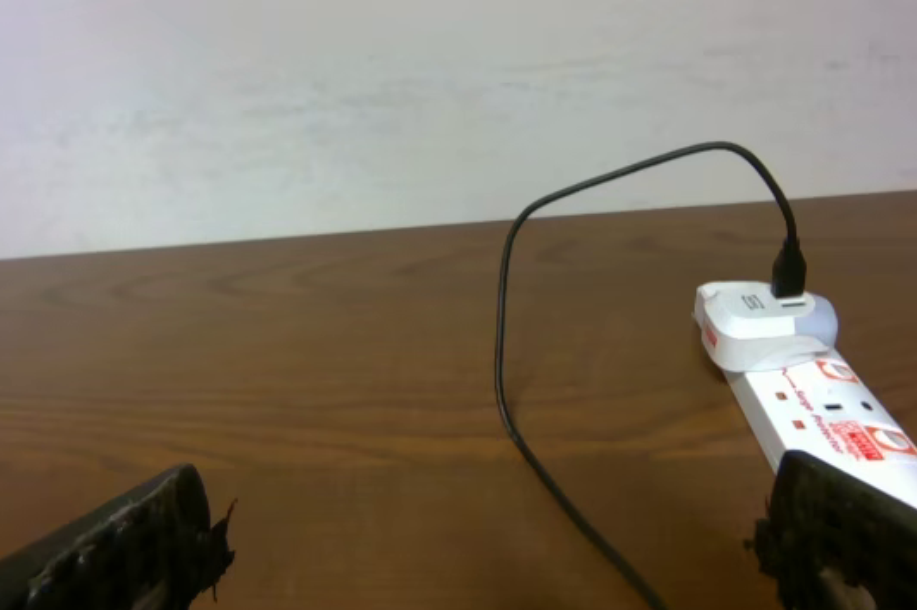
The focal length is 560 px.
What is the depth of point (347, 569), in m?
0.270
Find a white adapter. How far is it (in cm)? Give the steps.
Pixel: (767, 333)
Opposite edges: (766, 283), (766, 369)
Size in pixels = 369 - 283 = 86 px
True size ~ 5.2 cm
Depth = focal length * true size / size in pixels = 560 * 5.2 / 86 = 33.9 cm
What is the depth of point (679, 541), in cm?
26.1
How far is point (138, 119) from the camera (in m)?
0.590
